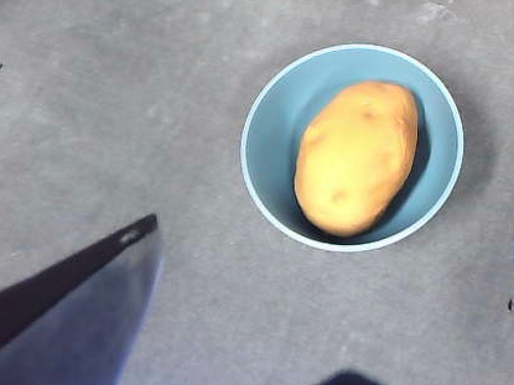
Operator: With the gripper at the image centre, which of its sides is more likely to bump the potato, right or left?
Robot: right
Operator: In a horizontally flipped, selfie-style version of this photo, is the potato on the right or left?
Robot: left
